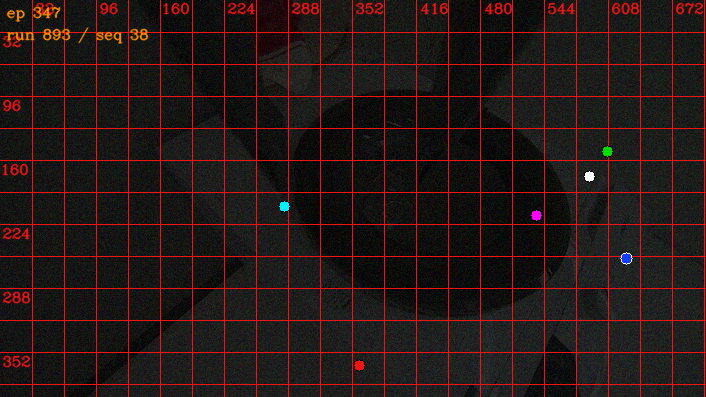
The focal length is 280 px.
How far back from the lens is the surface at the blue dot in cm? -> 47.5 cm
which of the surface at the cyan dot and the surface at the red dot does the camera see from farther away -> The surface at the cyan dot
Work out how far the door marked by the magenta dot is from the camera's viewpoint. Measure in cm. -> 47.3 cm
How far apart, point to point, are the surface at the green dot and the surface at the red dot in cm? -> 130.1 cm
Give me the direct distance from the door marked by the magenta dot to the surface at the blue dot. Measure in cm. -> 18.7 cm
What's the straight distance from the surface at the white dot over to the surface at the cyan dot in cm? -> 61.6 cm
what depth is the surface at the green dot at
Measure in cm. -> 109.1 cm
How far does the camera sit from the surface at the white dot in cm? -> 56.3 cm
